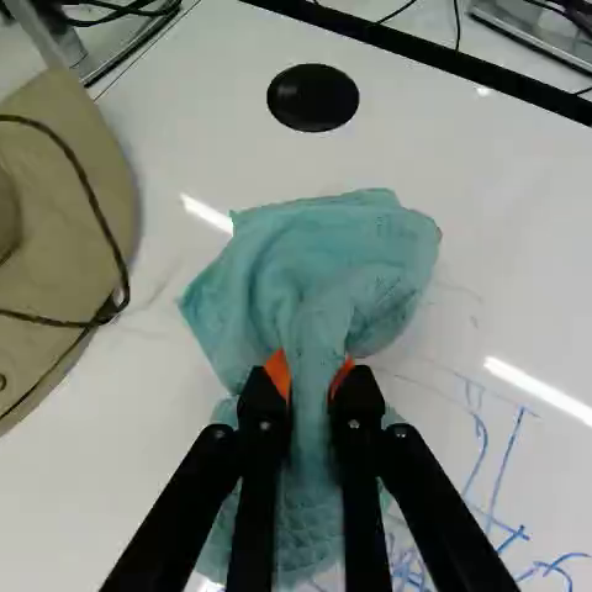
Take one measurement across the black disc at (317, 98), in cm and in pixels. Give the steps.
Real span ~ 9.0 cm
Edges: (267, 98), (359, 98)
Span in pixels = 359 - 267 = 92 px
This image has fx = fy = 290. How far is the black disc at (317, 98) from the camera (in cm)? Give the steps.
Depth = focal length * real span / span in pixels = 290 * 9.0 / 92 = 28.4 cm
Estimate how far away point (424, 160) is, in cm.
26.3
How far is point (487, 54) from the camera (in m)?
0.297
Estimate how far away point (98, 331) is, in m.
0.216
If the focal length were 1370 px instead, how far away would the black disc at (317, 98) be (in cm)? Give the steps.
Depth = focal length * real span / span in pixels = 1370 * 9.0 / 92 = 134.0 cm
